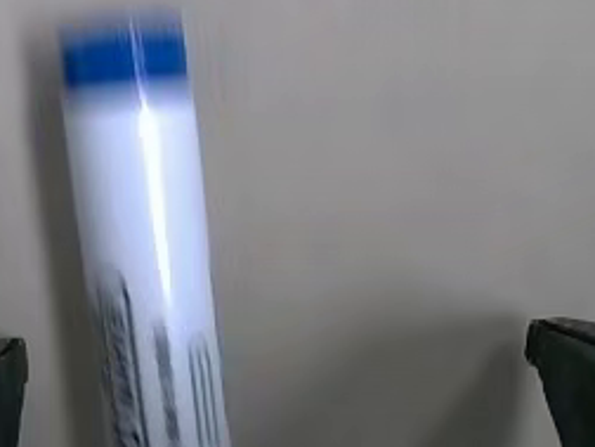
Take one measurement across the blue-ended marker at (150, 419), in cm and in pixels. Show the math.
Real size ≈ 1.4 cm
Edges: (103, 425), (225, 410)
Size in pixels = √((225 − 103)² + (425 − 410)²) = 123 px
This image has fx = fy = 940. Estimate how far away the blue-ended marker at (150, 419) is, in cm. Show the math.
Distance from the camera = focal length × real size / size in pixels = 940 × 1.4 / 123 = 10.7 cm
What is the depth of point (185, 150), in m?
0.099
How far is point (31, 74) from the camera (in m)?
0.103
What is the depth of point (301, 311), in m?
0.109
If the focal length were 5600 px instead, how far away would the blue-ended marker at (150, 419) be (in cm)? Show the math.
Distance from the camera = focal length × real size / size in pixels = 5600 × 1.4 / 123 = 63.7 cm
